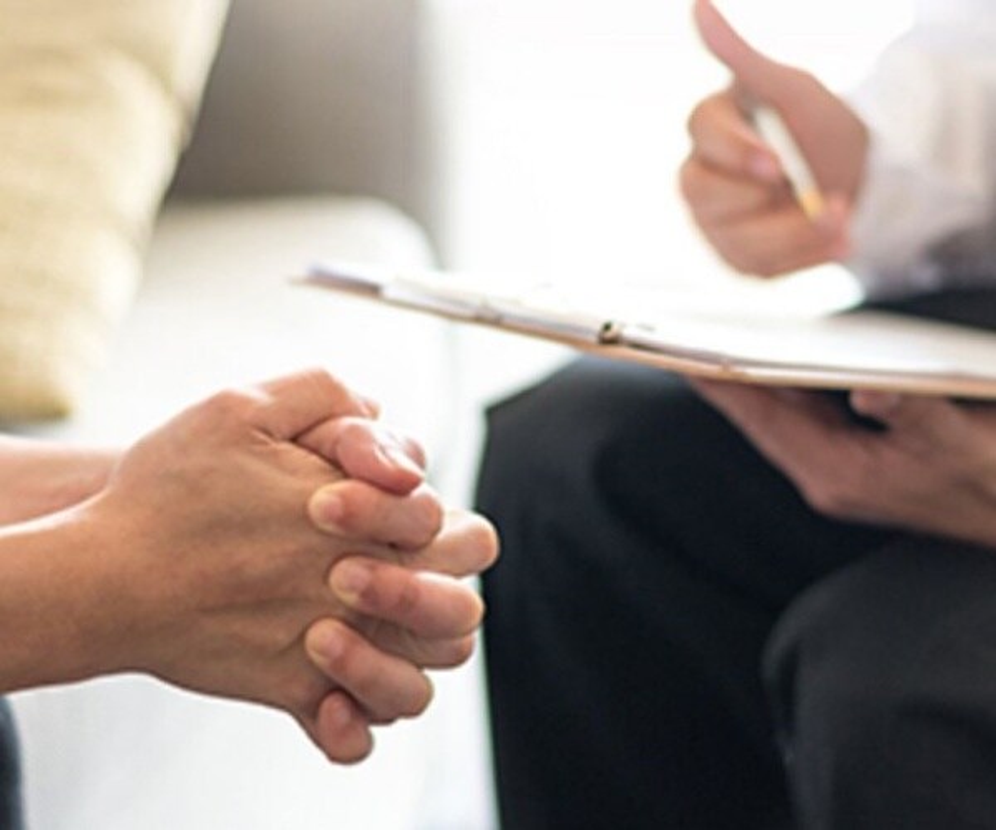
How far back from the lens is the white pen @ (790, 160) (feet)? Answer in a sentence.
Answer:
The distance between the camera and the white pen @ (790, 160) comes out to 4.2 feet.
